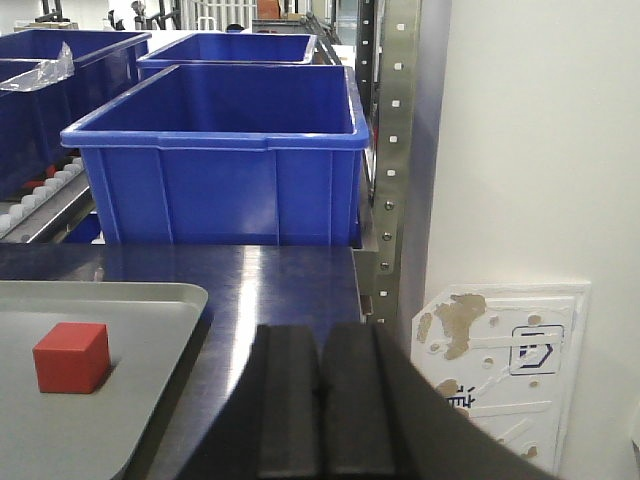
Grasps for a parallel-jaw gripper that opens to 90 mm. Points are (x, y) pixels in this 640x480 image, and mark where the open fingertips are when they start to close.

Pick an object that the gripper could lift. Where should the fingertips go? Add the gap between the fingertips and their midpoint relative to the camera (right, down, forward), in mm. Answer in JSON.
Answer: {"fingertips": [[48, 408], [115, 343]], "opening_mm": 75, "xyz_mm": [-162, 103, 350]}

